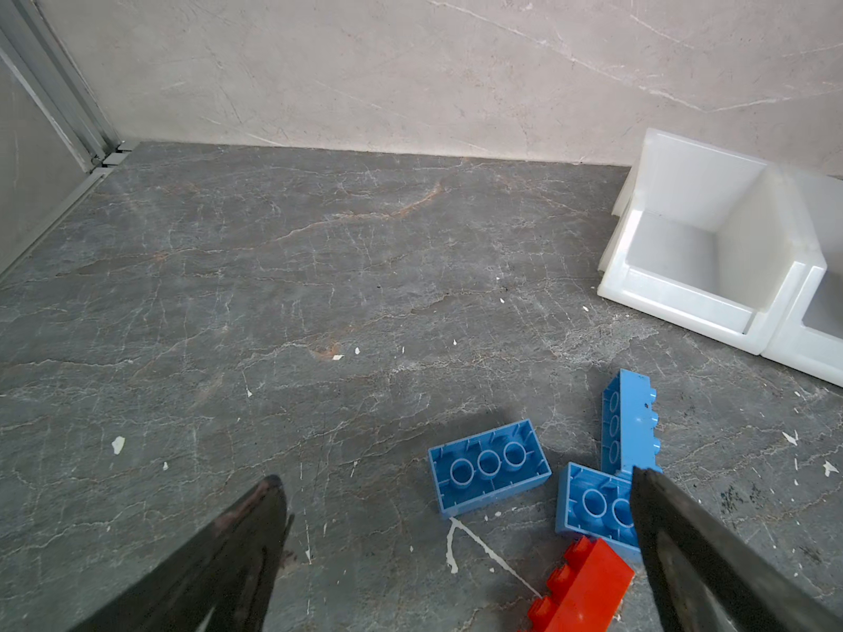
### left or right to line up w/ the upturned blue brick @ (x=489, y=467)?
Right, that's it.

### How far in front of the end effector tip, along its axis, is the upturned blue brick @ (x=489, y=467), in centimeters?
About 8.1 centimeters.

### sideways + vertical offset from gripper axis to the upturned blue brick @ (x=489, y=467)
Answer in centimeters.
The gripper should go 1.7 centimeters to the right and 8.5 centimeters down.

